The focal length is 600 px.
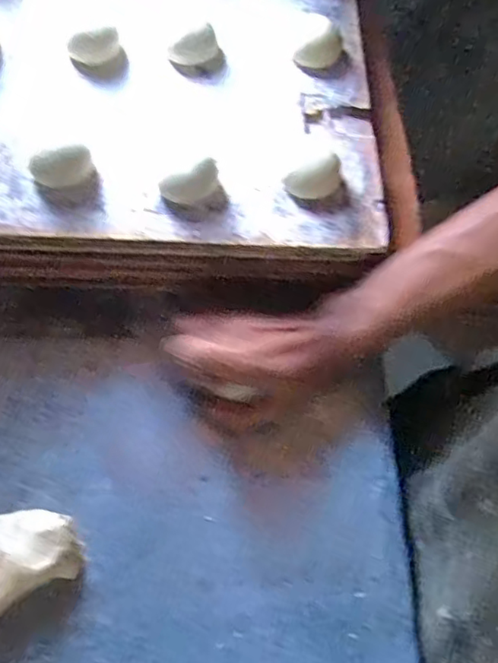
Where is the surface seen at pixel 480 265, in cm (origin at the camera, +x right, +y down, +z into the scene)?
(14.7, -4.4, 41.2)

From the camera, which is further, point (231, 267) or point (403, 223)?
point (403, 223)

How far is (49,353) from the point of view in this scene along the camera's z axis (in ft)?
1.505

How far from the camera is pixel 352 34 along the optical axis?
0.514 meters

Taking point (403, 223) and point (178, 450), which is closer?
point (178, 450)

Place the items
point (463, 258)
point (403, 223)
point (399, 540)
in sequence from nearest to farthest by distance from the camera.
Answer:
1. point (463, 258)
2. point (399, 540)
3. point (403, 223)

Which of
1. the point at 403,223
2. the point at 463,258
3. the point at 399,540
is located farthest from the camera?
the point at 403,223

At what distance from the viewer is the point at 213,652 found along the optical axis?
1.350ft

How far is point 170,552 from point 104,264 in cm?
21.4

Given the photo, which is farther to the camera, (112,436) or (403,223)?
(403,223)

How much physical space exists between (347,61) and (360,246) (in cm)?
17.2

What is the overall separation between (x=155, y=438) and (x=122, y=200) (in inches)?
7.00

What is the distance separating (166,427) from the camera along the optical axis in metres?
0.455

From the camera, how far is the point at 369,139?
1.588 ft

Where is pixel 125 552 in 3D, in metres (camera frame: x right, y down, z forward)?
(-0.087, 0.151, 0.419)

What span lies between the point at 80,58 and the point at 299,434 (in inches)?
13.58

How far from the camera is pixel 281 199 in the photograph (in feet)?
1.478

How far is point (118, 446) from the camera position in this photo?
44.6cm

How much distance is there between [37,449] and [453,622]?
11.72 inches

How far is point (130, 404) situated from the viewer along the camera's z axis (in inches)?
17.87

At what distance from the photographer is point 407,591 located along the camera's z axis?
0.448m

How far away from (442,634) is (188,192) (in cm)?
33.7

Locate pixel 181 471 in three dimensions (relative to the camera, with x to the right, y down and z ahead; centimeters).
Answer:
(-5.2, 10.1, 44.8)
